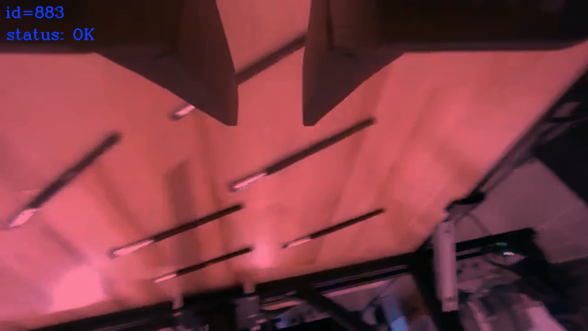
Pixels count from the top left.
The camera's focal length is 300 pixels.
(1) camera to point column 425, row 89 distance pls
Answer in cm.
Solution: 24
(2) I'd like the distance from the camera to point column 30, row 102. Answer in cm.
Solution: 17
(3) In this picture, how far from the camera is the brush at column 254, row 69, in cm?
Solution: 19
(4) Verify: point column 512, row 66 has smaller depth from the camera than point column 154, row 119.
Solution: No
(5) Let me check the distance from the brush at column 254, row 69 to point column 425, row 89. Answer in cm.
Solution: 14
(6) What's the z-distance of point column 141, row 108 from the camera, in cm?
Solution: 19
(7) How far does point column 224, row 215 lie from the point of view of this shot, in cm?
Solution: 31
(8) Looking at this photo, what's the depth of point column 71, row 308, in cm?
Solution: 39
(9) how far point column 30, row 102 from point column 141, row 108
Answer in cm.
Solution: 6
